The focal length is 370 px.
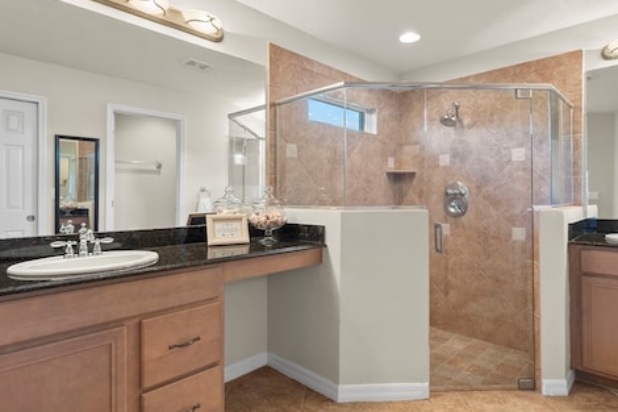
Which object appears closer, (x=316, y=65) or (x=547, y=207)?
(x=547, y=207)

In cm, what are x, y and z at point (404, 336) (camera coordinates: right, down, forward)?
(55, 74, 207)

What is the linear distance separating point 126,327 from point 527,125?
2641 millimetres

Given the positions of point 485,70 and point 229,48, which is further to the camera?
point 485,70

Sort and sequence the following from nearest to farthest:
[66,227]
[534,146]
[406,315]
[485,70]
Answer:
[66,227] < [406,315] < [534,146] < [485,70]

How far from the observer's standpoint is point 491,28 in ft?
8.63

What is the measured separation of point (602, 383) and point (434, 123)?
198 centimetres

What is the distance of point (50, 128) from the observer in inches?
69.3

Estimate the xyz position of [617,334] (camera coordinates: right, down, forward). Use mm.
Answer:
(1770, 739, 1982)

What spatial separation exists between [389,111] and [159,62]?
1.53 metres

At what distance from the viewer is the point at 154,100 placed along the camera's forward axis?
205 cm

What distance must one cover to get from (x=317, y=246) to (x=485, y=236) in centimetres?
143

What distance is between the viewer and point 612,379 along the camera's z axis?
2014 millimetres

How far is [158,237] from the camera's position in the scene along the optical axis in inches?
81.5

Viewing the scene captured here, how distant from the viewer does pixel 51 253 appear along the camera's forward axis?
1748 mm

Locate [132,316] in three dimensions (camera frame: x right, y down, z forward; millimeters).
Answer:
(-634, 401, 1407)

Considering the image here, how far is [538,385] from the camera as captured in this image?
2.07 m

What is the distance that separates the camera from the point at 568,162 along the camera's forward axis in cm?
249

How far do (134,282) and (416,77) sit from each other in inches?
123

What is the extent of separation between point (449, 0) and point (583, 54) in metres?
1.08

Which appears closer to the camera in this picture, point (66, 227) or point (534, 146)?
point (66, 227)

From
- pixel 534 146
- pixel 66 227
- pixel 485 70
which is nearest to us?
pixel 66 227

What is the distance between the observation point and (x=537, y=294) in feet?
6.94
